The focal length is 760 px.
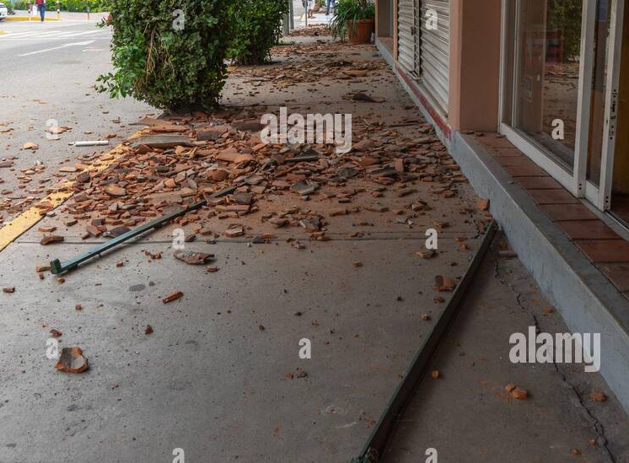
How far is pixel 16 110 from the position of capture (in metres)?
10.7

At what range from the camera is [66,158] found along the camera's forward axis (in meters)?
7.72

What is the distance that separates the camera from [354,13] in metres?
22.6

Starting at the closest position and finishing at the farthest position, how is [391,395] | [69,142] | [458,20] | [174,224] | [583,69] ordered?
[391,395], [583,69], [174,224], [458,20], [69,142]

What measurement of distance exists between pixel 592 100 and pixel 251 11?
1155 centimetres

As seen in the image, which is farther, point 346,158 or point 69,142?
point 69,142

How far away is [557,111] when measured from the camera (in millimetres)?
5471

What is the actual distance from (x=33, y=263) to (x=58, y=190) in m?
1.79

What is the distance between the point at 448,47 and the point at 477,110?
1087 mm

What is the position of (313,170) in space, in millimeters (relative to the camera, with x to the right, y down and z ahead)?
(-12, -548, 6787)

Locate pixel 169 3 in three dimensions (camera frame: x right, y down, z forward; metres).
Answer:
(-1.76, -2.76, 8.97)

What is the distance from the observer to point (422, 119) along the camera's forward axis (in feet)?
30.5

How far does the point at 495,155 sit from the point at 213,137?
342 centimetres

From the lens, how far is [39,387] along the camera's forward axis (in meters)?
3.30

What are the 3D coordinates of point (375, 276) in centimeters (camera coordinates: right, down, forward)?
(35, 26, 443)

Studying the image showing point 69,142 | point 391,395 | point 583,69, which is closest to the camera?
point 391,395

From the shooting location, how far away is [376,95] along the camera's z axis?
1142cm

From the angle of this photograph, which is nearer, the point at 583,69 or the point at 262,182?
the point at 583,69

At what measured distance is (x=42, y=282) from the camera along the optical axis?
444 centimetres

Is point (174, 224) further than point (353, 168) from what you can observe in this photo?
No

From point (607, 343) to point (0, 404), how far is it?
251 cm

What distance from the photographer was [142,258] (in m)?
4.81

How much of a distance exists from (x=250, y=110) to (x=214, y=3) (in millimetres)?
1525
